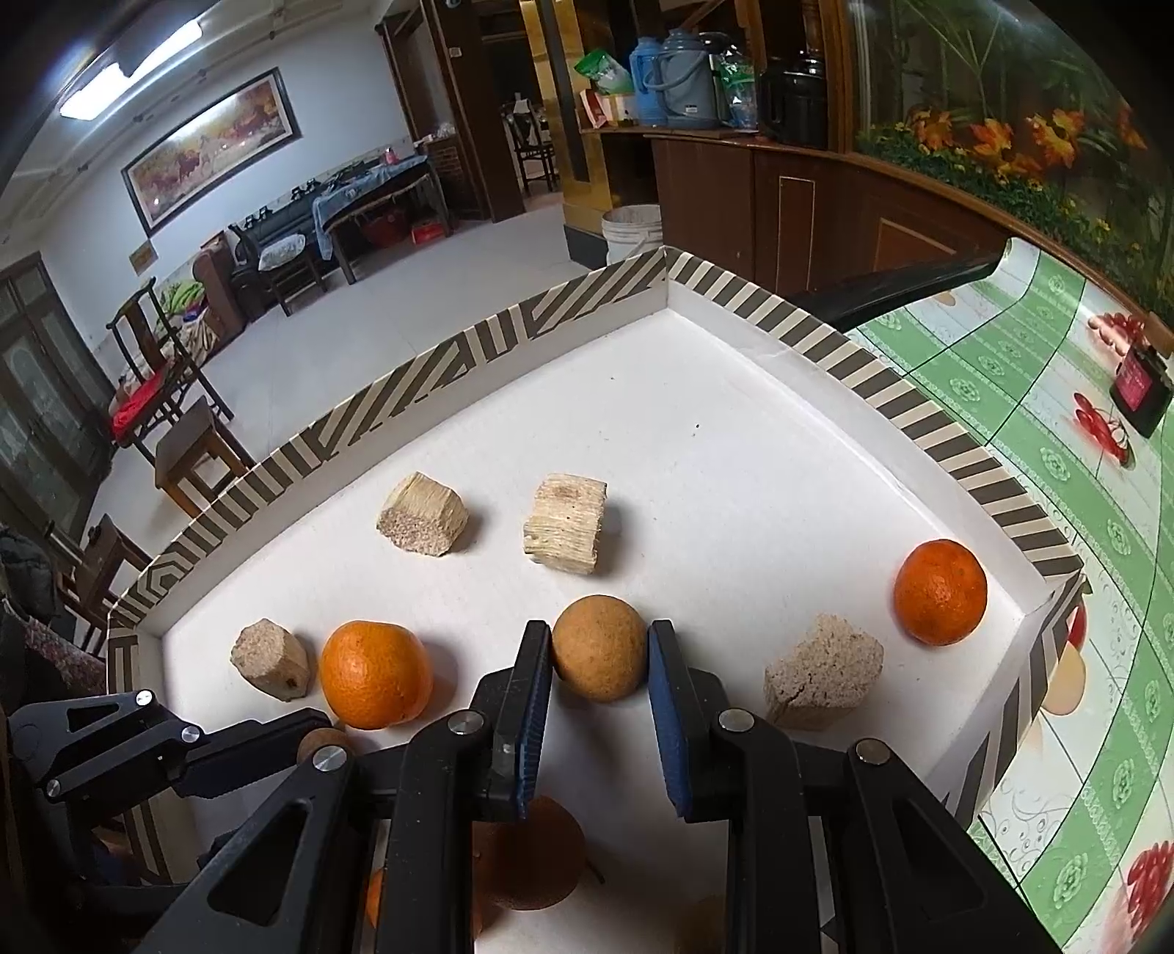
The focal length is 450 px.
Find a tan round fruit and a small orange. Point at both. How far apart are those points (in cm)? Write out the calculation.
Tan round fruit: pixel (601, 637), depth: about 10.8 cm
Small orange: pixel (939, 591), depth: about 9.9 cm
Offset in the image plane: about 9.6 cm
Depth offset = 10.8 - 9.9 = 0.9 cm
Total distance = sqrt(offset in the image plane^2 + depth offset^2) = sqrt(9.6^2 + 0.9^2) = 9.6 cm
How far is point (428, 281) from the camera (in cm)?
232.5
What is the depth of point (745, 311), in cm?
17.1
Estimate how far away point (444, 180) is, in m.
2.786
